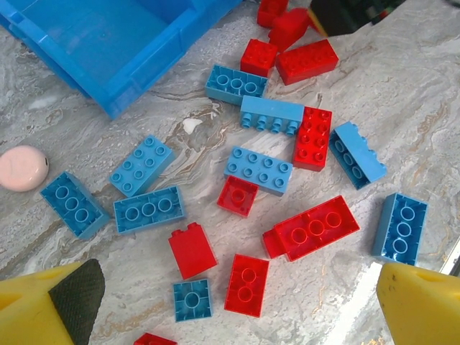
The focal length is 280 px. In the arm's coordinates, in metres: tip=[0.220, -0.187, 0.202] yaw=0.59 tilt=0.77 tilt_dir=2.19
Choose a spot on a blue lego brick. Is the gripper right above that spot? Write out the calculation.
Blue lego brick: pixel (72, 201)
Going straight down, the gripper lands at: (243, 272)
Error right in the picture ≈ -0.169 m
Error up in the picture ≈ 0.065 m
Picture right, in the arm's axes = (cos(yaw), sin(yaw)) = (cos(0.59), sin(0.59)) = (0.831, 0.556)
Picture up, in the arm's axes = (-sin(yaw), cos(yaw)) = (-0.556, 0.831)
Move = error right × picture right + error up × picture up = -0.169 × (0.831, 0.556) + 0.065 × (-0.556, 0.831) = (-0.177, -0.040) m
Goal = tip + move = (0.220, -0.187) + (-0.177, -0.040) = (0.043, -0.227) m
Length of the move = √((-0.177)² + (-0.040)²) = 0.181 m
Lined up (within 0.02 m)? 0.181 ≥ 0.02, so no
